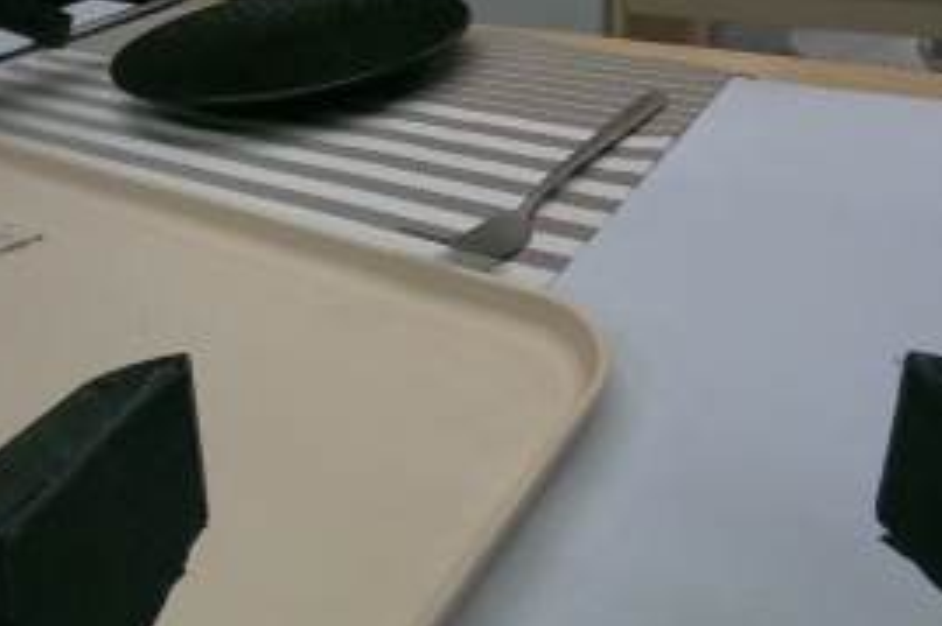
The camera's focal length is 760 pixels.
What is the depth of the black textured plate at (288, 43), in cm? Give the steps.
Real size ≈ 20.1 cm
Opposite edges: (114, 80), (467, 9)
Size in pixels = √((467 − 114)² + (80 − 9)²) = 360 px
Depth = focal length × real size ÷ size in pixels = 760 × 20.1 ÷ 360 = 42.4 cm
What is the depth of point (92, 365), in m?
0.243
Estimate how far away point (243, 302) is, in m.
0.263
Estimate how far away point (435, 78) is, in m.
0.423
